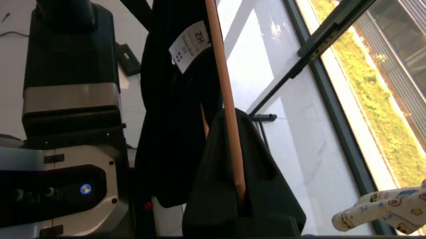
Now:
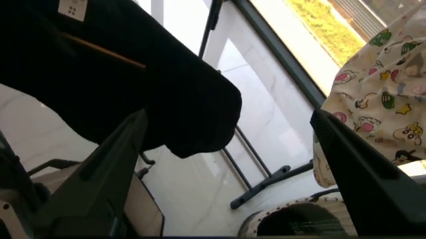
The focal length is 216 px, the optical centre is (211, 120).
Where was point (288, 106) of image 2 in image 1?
[331, 174]
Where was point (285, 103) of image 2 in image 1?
[329, 170]
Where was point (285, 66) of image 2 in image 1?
[339, 134]
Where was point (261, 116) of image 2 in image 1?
[302, 173]
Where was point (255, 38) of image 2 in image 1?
[318, 98]
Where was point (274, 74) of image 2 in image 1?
[326, 138]
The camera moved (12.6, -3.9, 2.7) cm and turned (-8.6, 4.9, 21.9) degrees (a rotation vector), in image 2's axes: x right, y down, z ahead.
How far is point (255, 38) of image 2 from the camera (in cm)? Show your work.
Same point in image 1: (318, 98)
Lens distortion: small
Without the rotation = (318, 98) rotated by (8.6, -4.9, -21.9) degrees = (278, 31)
Shift in x = 278 - 255 = 23 px
Pixels from centre = 278 - 211 = 67 px
Depth = (focal length * move right - pixels from centre * move ahead) / shift = (216 * 12.6 - 67 * 2.7) / 23 = (2721.6 - 180.9) / 23 = 2540.7 / 23 = 110.5 cm
